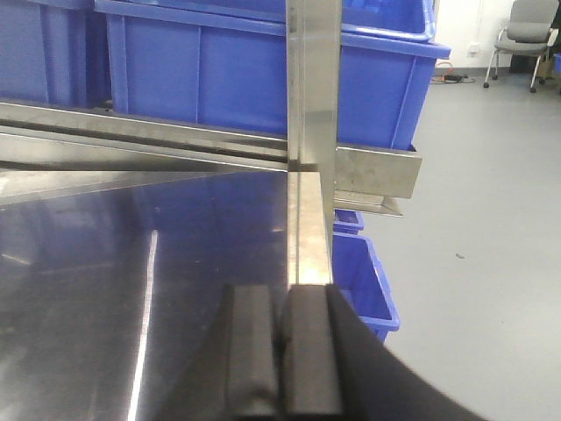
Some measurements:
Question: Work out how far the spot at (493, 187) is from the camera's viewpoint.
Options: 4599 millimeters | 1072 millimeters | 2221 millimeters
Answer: 2221 millimeters

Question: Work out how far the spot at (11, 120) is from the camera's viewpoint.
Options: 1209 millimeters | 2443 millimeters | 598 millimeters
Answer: 598 millimeters

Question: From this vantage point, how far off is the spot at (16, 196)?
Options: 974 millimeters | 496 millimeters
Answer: 496 millimeters

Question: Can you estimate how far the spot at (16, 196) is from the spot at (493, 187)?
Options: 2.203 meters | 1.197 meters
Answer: 2.203 meters

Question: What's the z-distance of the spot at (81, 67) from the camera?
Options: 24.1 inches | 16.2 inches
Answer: 24.1 inches

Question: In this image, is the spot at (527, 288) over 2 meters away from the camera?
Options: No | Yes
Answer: No

